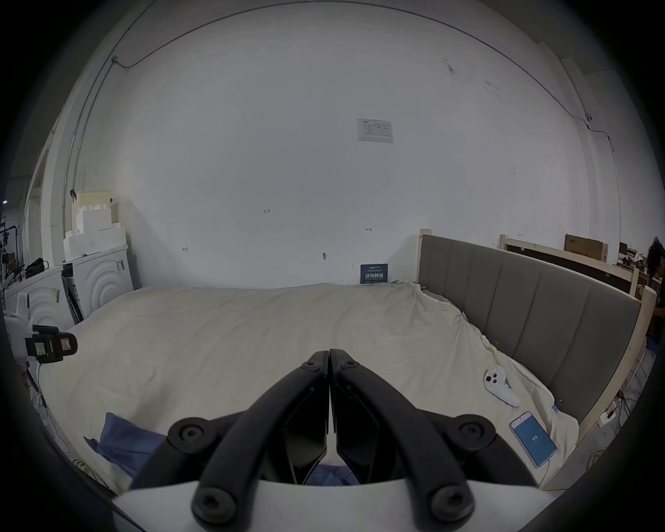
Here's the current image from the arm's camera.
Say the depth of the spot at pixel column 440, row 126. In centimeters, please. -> approx. 100.9 cm
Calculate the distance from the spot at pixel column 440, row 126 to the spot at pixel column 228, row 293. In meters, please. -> approx. 1.765 m
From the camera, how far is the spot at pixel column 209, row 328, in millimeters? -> approx. 648 mm
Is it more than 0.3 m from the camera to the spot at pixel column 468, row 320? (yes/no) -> yes
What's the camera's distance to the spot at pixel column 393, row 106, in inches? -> approx. 38.4 in
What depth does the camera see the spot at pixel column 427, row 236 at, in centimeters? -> approx. 101.7 cm
